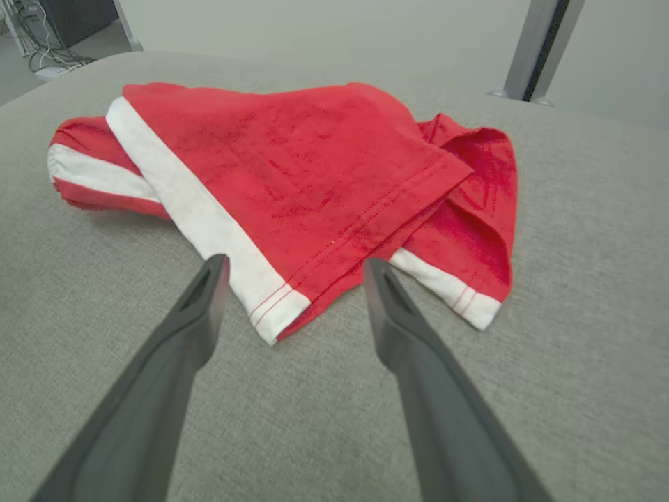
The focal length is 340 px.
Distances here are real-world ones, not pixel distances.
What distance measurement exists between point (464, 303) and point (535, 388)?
0.148ft

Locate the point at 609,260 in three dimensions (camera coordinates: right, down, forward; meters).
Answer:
(0.149, 0.005, 0.196)

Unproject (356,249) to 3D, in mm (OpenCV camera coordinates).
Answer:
(11, -1, 182)

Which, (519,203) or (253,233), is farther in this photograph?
(519,203)

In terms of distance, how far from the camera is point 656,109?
50.6 centimetres

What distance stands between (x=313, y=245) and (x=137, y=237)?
0.416 feet

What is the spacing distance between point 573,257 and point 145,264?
0.816 feet

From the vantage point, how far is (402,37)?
0.59m

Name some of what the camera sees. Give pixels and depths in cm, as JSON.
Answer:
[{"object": "garment", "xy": [303, 153], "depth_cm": 19.5}]

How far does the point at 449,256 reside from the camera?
18.4 cm

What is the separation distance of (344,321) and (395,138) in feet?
0.34

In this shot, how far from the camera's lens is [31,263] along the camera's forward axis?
21.1 centimetres

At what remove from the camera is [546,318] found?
0.17 meters

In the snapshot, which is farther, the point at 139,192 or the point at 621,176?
the point at 621,176

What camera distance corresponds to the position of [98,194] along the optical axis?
190mm

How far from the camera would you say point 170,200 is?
193 millimetres

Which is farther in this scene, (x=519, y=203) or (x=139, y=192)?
(x=519, y=203)

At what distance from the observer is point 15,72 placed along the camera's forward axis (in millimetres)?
1538
